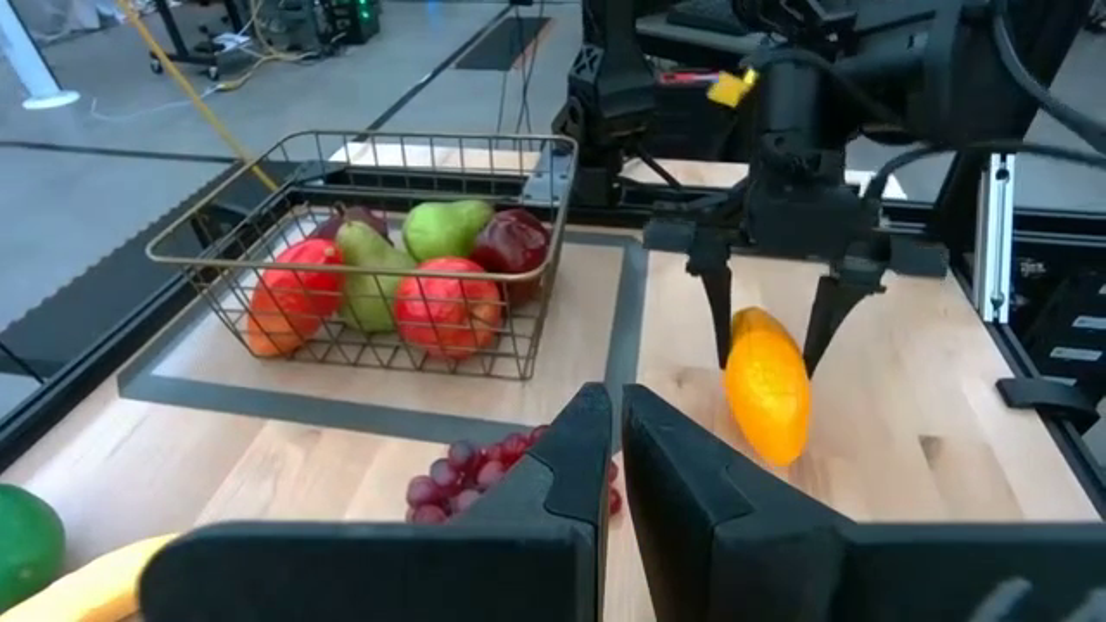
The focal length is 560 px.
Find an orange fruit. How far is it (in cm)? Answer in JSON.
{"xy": [766, 380], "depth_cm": 36.4}
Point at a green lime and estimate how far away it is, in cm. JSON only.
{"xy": [31, 529], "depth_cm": 30.5}
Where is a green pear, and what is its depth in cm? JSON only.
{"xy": [443, 225], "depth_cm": 49.5}
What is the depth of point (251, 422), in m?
0.415
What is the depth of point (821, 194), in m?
0.319
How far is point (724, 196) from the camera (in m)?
0.600
